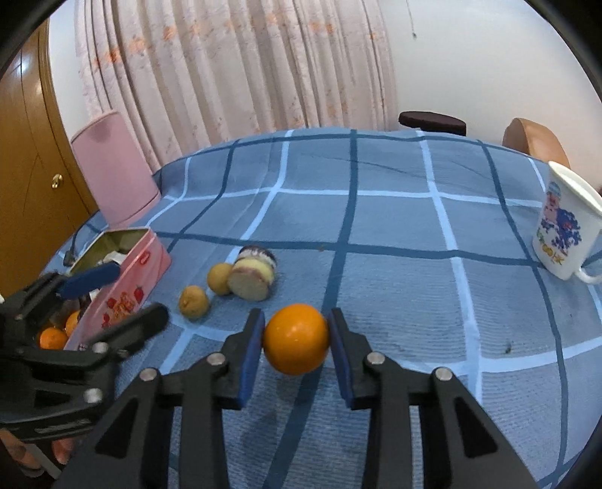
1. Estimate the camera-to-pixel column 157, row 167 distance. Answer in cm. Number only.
86.8
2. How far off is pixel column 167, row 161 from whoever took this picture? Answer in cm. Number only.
90.2
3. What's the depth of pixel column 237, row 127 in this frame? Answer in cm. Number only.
108.3
